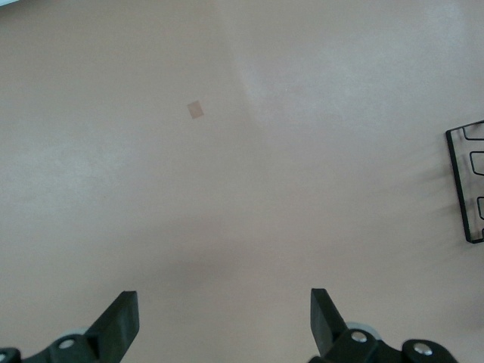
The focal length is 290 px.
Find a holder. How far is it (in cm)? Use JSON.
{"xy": [458, 179], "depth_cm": 55.5}
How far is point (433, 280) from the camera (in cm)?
58.4
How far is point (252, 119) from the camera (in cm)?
55.7
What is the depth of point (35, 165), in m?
0.58
